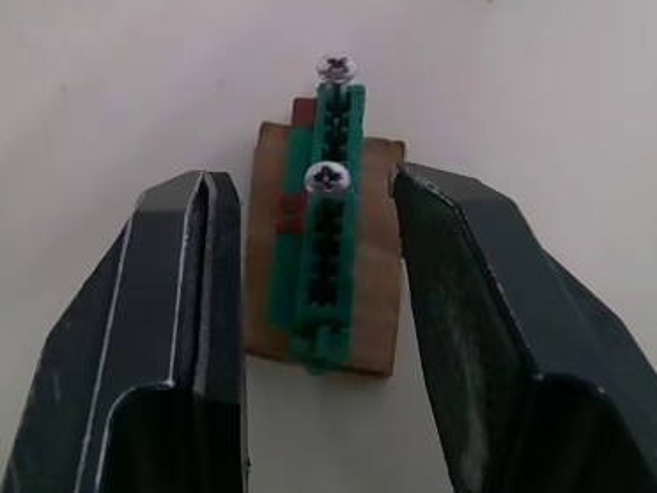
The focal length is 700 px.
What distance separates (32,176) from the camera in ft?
0.391

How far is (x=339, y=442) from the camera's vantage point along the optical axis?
0.102m

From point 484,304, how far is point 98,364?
0.037 m

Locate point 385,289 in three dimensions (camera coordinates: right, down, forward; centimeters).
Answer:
(0.9, 0.7, 11.1)

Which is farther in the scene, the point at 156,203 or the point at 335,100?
the point at 335,100

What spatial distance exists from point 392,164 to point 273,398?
4.4cm

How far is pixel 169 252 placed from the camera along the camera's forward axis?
72 mm

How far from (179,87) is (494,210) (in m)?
0.075

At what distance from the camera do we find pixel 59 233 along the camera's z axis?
0.376ft

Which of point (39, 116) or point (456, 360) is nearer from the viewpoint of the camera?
point (456, 360)

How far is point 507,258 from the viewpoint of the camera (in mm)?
73

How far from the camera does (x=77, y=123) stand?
0.411 feet

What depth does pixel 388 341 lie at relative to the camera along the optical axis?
10.8 centimetres

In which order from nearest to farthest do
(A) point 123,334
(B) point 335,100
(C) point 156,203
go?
1. (A) point 123,334
2. (C) point 156,203
3. (B) point 335,100

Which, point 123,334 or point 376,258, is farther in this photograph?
point 376,258

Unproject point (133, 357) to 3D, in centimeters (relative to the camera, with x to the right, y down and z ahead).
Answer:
(-1.7, 1.0, 6.2)

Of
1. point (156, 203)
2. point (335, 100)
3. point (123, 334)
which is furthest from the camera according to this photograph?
point (335, 100)

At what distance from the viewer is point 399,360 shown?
111mm

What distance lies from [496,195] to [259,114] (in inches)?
2.40

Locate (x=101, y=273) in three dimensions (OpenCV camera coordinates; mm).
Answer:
(-23, 3, 70)

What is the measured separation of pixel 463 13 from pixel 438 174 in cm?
6.7

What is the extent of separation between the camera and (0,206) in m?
0.116
